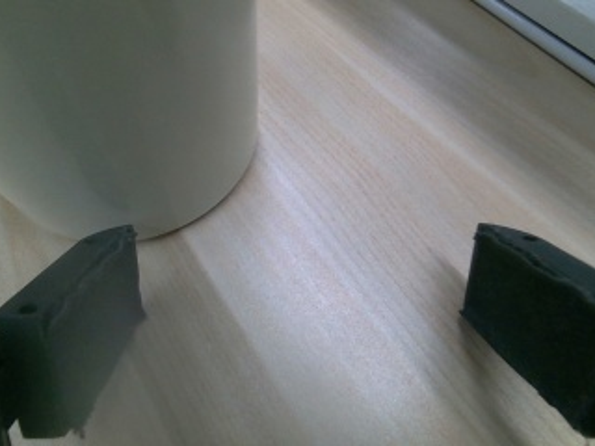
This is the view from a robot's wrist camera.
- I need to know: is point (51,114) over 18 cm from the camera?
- no
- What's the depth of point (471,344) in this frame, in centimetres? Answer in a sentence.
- By my estimate, point (471,344) is 11.2 cm from the camera.
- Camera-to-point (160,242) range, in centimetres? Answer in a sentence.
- From the lens, point (160,242) is about 12.0 cm away.
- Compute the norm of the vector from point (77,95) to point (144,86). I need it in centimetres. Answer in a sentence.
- Going straight from point (77,95) to point (144,86) covers 1.2 cm.
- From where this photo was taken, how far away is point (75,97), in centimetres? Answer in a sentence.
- In this image, the depth of point (75,97) is roughly 7.1 cm.
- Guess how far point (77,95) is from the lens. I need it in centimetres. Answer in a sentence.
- Along the camera's viewing axis, point (77,95) is 7.1 cm out.
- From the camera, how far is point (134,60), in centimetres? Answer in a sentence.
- Point (134,60) is at a depth of 7.1 cm.
